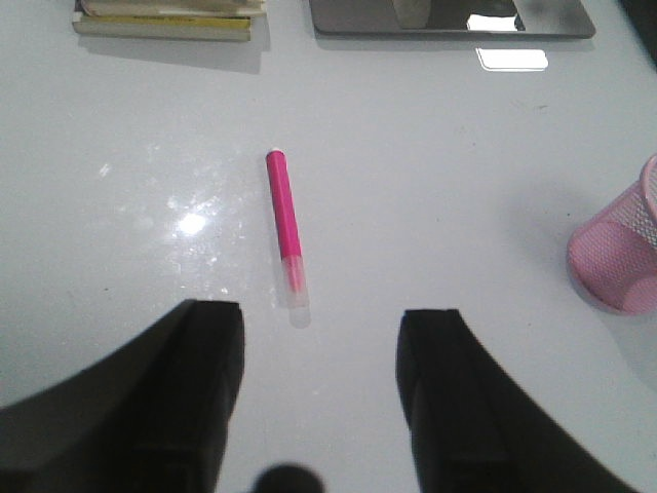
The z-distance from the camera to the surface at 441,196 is 16.6in.
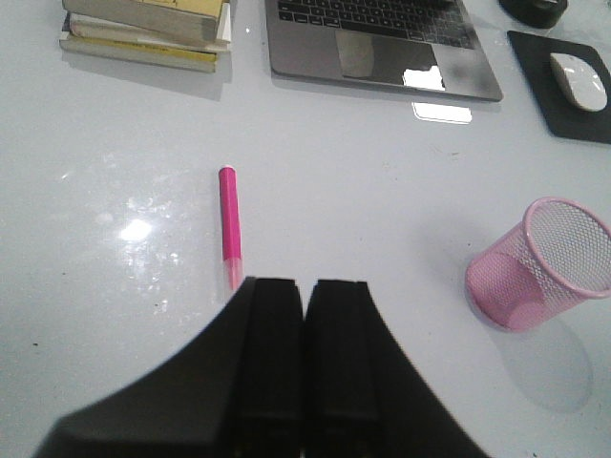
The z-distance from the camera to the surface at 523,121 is 23.8in.
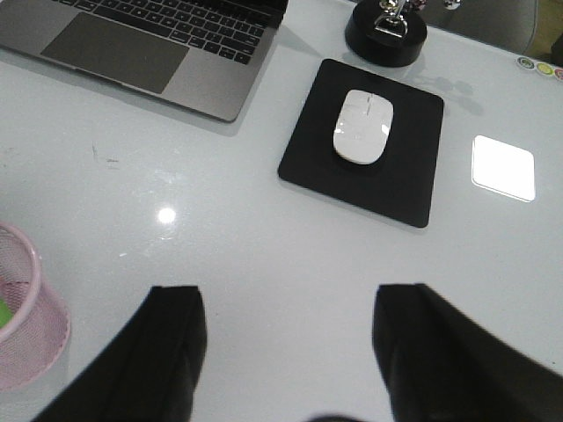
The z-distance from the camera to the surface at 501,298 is 16.2in.
